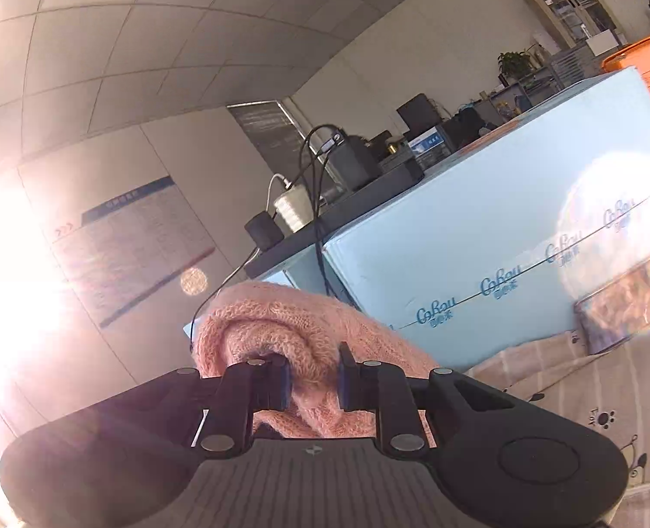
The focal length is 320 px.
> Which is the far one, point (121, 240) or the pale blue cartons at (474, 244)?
point (121, 240)
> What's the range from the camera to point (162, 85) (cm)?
206.8 cm
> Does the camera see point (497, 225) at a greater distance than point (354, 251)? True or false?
false
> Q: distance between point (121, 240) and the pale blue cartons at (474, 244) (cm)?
234.5 cm
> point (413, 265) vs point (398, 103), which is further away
point (398, 103)
